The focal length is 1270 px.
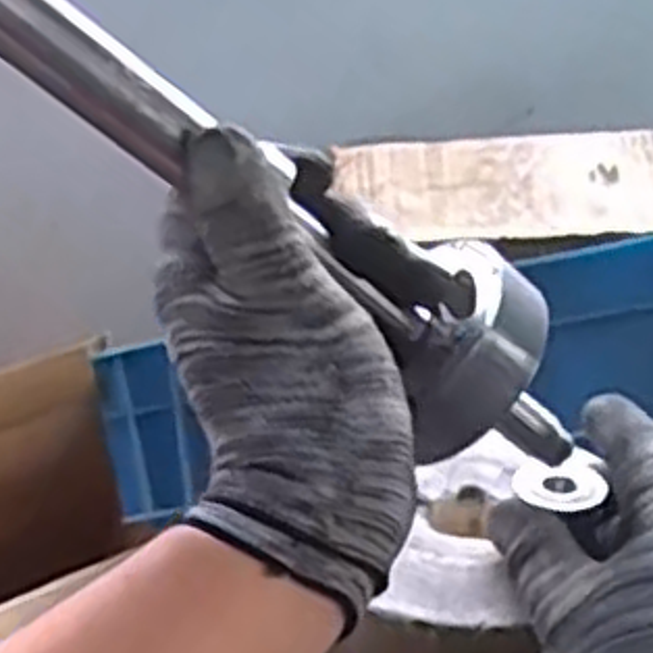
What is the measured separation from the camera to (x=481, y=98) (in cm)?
104.2

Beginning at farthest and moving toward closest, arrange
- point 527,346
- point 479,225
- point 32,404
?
point 32,404 > point 479,225 > point 527,346

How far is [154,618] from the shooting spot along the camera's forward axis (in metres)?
0.344

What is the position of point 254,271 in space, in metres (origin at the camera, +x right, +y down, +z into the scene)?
(-0.021, -0.016, 0.372)

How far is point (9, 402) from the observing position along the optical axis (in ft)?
3.026

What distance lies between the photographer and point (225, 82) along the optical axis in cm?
101.2

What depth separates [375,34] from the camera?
3.344ft

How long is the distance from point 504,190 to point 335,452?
0.504 metres

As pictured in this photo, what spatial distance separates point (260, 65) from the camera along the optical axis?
101.1 cm

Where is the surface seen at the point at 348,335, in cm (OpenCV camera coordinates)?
(0.6, 0.3, 37.3)

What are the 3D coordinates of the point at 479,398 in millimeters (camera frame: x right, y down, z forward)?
(50, 24, 418)

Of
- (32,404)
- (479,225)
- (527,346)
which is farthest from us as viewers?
(32,404)

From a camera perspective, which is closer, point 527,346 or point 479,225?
point 527,346

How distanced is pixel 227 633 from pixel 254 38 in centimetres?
72.3

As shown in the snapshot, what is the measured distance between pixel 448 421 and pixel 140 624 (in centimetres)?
12.9

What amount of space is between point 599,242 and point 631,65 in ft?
0.892

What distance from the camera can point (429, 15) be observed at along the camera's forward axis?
3.338ft

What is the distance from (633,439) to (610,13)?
0.640 meters

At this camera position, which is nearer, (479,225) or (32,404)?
(479,225)

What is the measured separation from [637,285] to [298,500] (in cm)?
48.0

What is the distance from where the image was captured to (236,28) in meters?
1.000

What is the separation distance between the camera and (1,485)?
938mm
